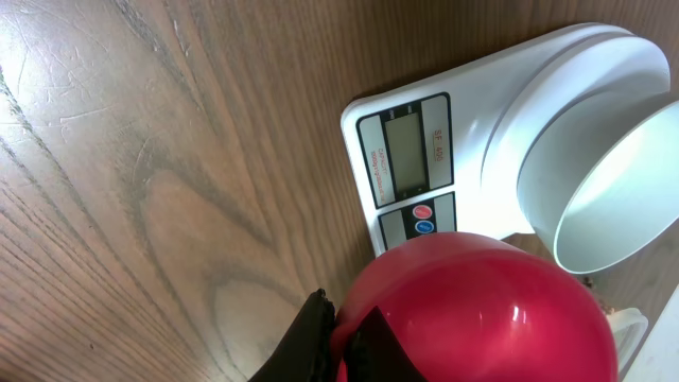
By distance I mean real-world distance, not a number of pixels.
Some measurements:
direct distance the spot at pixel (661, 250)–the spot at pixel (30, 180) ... 663 millimeters
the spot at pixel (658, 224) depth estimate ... 231 millimeters
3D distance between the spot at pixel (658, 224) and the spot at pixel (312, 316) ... 268 millimeters
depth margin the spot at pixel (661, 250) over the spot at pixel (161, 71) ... 302 millimeters
